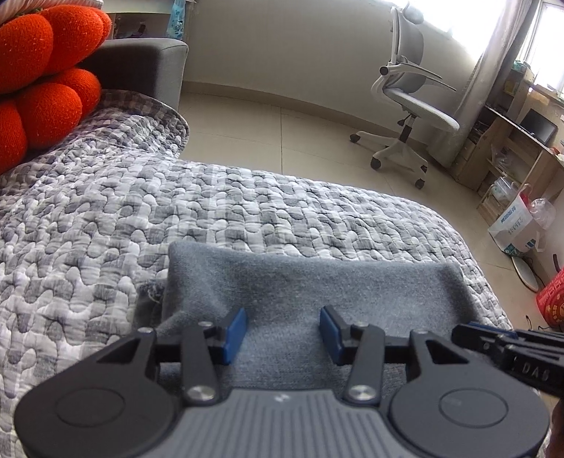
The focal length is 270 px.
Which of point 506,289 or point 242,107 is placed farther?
point 242,107

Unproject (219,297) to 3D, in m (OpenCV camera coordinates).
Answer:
(-0.035, 0.038, 0.147)

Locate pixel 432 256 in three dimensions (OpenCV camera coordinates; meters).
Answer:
(0.189, 0.032, 0.308)

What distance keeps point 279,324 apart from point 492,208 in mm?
2014

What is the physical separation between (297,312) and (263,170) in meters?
1.085

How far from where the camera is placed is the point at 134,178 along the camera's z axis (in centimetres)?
26.6

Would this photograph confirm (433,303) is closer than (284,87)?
Yes

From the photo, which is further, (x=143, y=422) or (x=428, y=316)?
(x=428, y=316)

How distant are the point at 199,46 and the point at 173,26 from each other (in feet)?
1.494

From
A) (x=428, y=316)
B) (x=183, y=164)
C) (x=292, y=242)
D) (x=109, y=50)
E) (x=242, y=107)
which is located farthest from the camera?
(x=242, y=107)

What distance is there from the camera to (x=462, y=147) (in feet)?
5.984

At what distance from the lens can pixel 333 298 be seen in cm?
17.4

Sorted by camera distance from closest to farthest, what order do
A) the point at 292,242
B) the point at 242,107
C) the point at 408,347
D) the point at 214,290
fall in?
1. the point at 408,347
2. the point at 214,290
3. the point at 292,242
4. the point at 242,107

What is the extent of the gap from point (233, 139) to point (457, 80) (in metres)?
1.817

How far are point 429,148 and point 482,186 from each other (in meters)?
0.579

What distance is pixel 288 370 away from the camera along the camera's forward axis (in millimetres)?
123

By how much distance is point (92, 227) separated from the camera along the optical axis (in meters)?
0.203

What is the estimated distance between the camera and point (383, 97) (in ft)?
4.496

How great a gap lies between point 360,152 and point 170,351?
1.752 meters

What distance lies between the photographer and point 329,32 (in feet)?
5.160

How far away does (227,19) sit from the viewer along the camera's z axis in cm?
148.5

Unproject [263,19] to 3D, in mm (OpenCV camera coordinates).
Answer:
(-129, -1479, 1507)

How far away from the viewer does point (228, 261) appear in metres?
0.164
